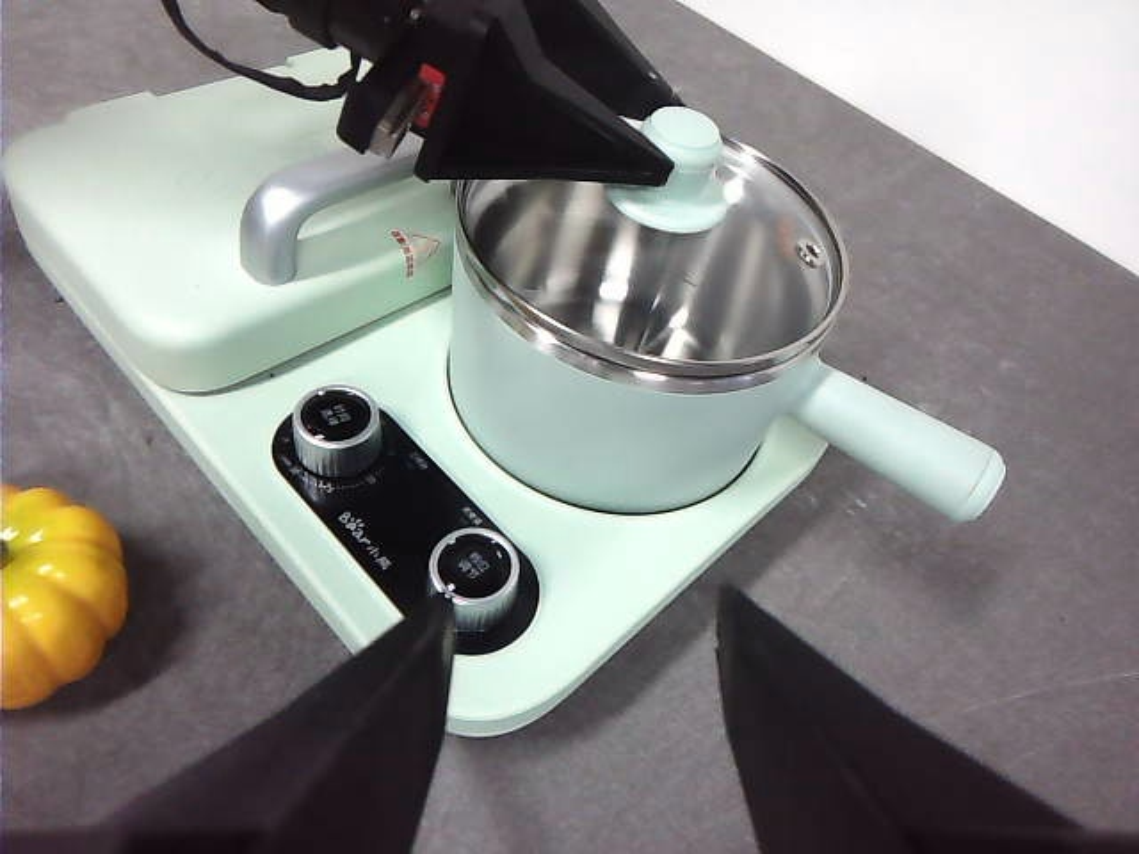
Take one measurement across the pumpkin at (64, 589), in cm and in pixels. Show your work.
Actual size: about 7.0 cm
Edges: (64, 497), (64, 685)
Apparent size = 685 - 497 = 188 px
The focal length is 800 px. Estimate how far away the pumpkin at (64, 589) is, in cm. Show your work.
Distance = focal length * actual size / apparent size = 800 * 7.0 / 188 = 29.8 cm
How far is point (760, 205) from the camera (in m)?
0.342
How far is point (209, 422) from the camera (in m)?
0.328
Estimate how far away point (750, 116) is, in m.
0.687
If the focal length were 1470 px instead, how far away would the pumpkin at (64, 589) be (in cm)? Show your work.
Distance = focal length * actual size / apparent size = 1470 * 7.0 / 188 = 54.7 cm
